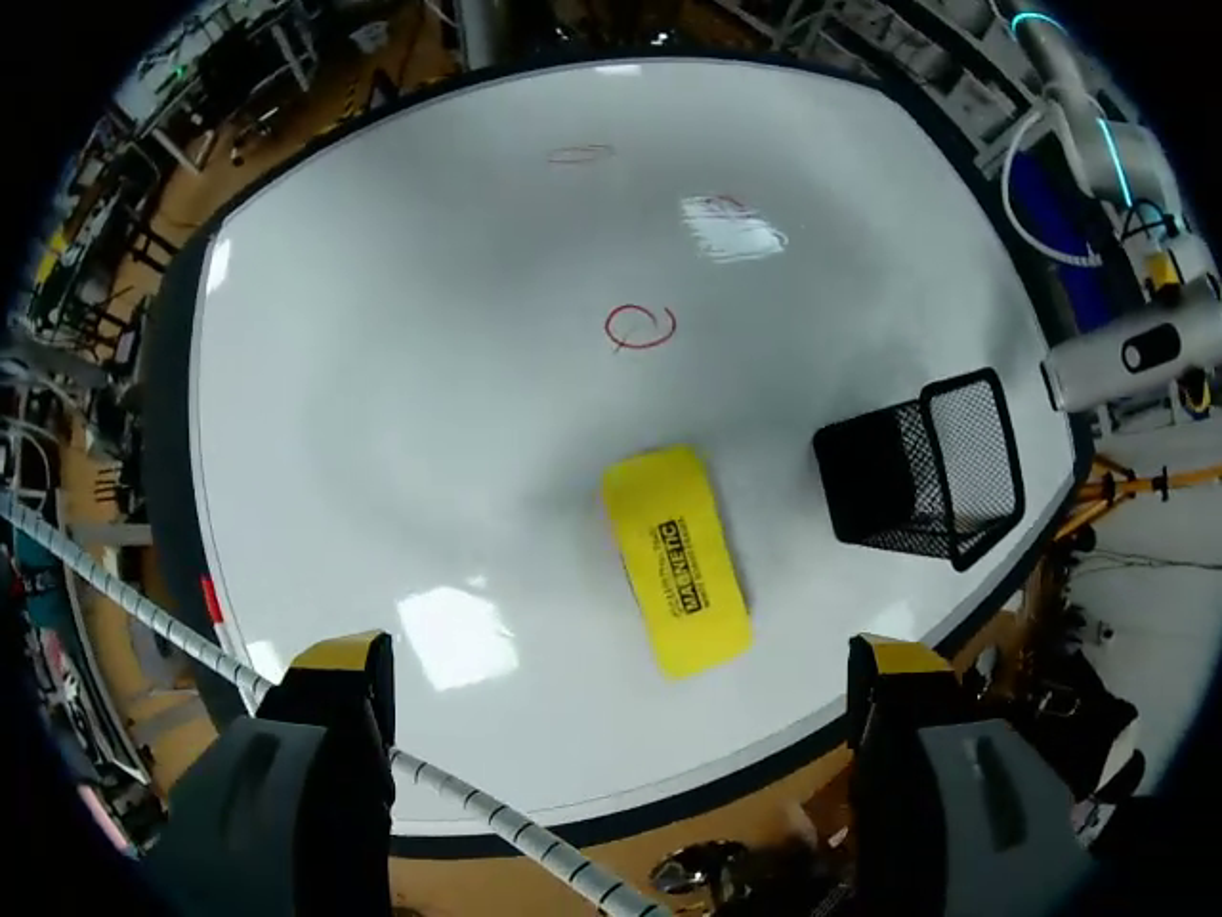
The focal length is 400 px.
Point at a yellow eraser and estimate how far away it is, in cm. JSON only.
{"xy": [659, 497], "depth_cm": 18.7}
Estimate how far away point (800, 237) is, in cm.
23.6
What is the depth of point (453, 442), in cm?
20.3
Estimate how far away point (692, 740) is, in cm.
19.9
